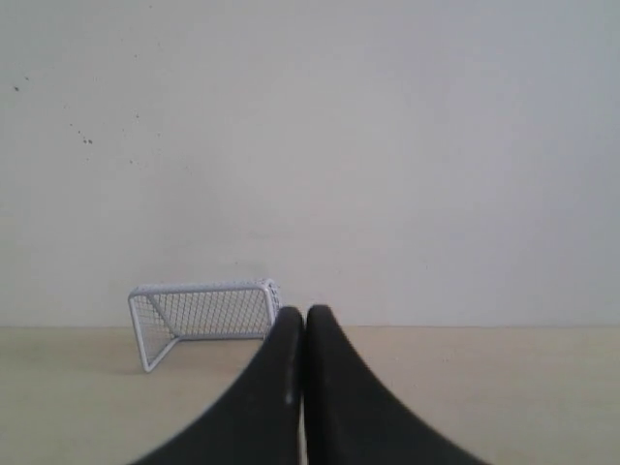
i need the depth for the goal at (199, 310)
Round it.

Approx. 75 centimeters.

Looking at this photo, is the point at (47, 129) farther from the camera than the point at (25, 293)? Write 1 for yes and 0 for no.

0

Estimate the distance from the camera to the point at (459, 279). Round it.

Approx. 67 centimeters.

